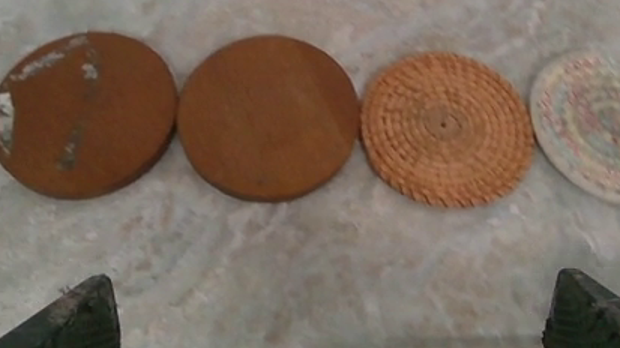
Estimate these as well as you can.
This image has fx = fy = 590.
Query: Which sideways nudge to the scuffed brown disc at pixel (81, 113) is the risky one with the plain brown disc at pixel (269, 105) nearby, left or right from the camera's view?
Result: right
Query: Cropping steadily from the right border, which object starts losing pixels first: the plain brown disc at pixel (269, 105) or the scuffed brown disc at pixel (81, 113)?
Result: the plain brown disc
Query: Turning the image 90 degrees clockwise, in which half would the woven coaster at pixel (613, 128) land, bottom or top?
Result: bottom
